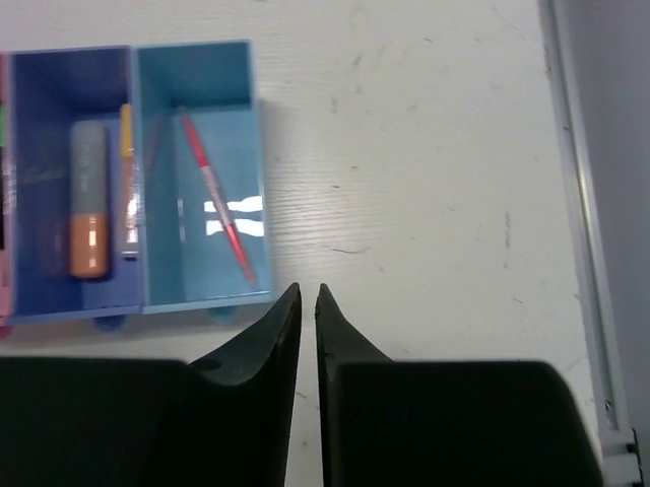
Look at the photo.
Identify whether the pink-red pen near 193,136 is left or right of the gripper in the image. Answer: Hmm, left.
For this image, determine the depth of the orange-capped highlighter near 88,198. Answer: It's about 28.5 centimetres away.
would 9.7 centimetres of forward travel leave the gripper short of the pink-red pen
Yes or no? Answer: Yes
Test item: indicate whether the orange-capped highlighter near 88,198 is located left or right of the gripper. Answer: I'd say left.
